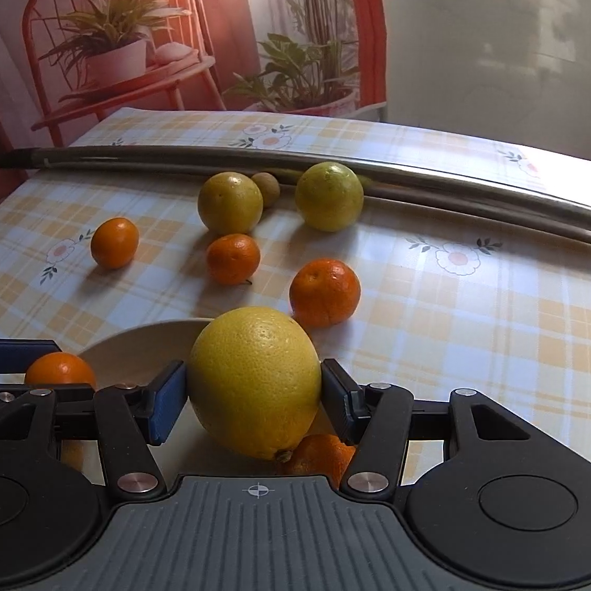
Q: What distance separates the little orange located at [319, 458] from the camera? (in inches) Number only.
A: 4.9
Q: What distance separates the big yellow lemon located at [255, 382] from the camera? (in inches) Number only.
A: 4.5
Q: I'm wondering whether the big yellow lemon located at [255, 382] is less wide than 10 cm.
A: yes
